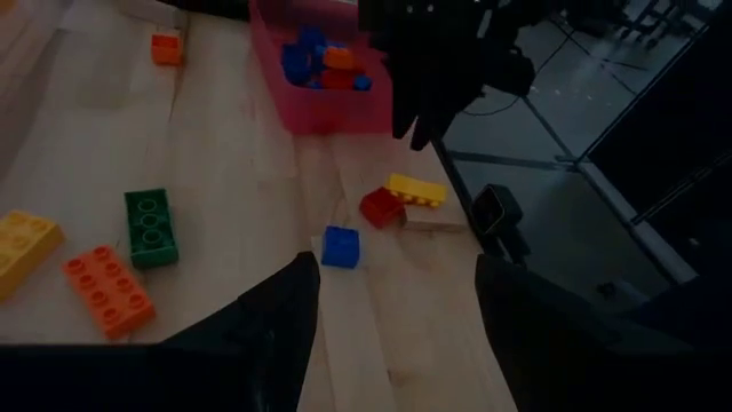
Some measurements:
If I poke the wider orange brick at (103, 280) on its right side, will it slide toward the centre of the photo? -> no
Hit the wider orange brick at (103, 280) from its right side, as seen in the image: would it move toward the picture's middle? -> no
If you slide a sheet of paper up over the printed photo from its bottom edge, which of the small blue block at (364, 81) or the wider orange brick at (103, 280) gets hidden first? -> the wider orange brick
